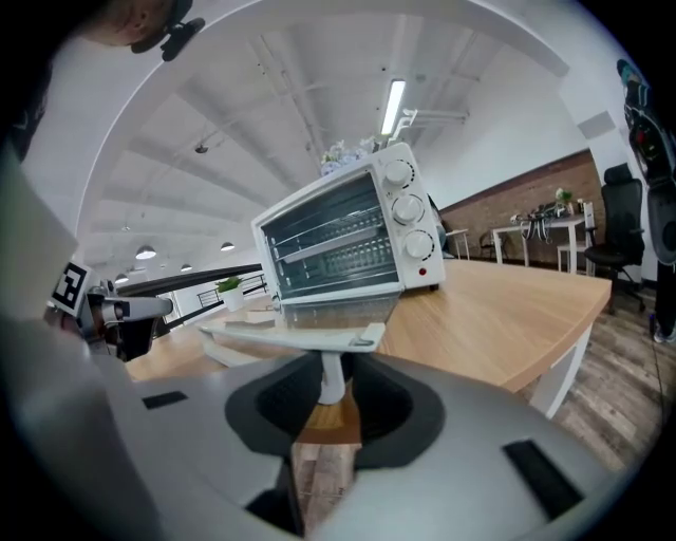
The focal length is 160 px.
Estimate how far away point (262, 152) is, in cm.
298.8
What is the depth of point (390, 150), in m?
0.233
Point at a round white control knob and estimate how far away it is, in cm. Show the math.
Pixel: (418, 245)
Endpoints: (419, 230), (419, 258)
Span in the image = 258 - 230 = 28 px
Physical span: about 4.4 cm
Depth = focal length * physical span / span in the image = 160 * 4.4 / 28 = 25.1 cm
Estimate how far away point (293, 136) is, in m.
2.773
